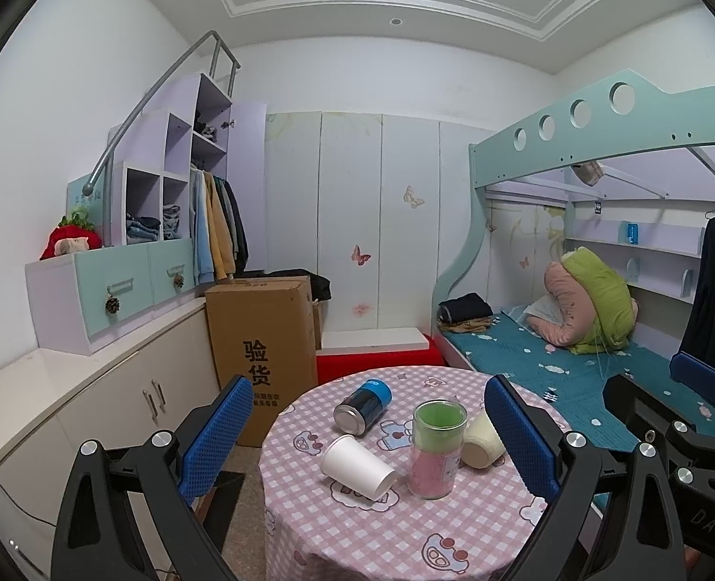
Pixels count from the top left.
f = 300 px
Which is the closer of the two, the cardboard box at [265, 345] or the pink checked cloth at [369, 538]? Tell me briefly.
=> The nearer one is the pink checked cloth.
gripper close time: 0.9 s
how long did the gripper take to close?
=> The gripper took 0.9 s to close.
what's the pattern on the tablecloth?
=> pink and white checks with cartoon pictures
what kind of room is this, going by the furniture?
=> Bedroom
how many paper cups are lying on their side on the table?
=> Two
